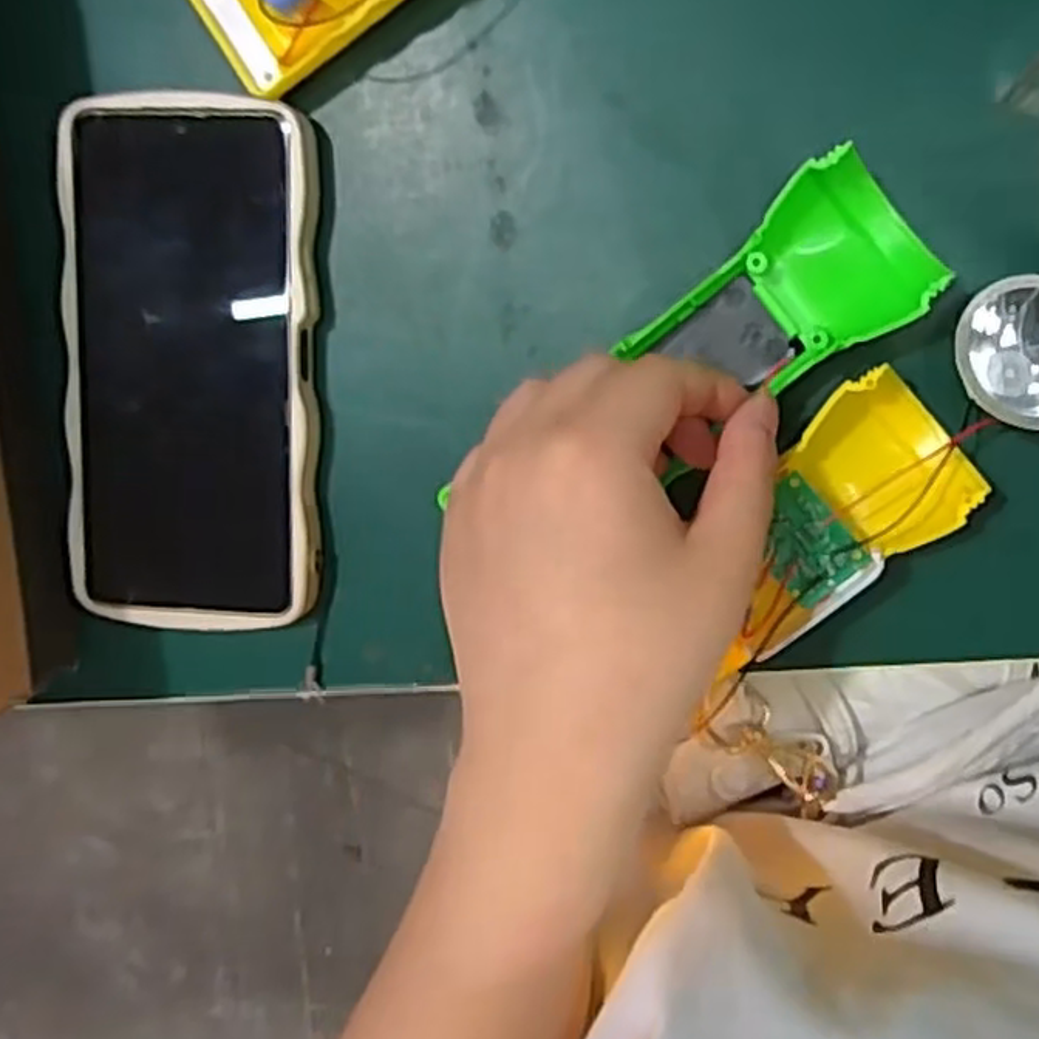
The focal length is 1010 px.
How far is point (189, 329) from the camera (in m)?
0.320
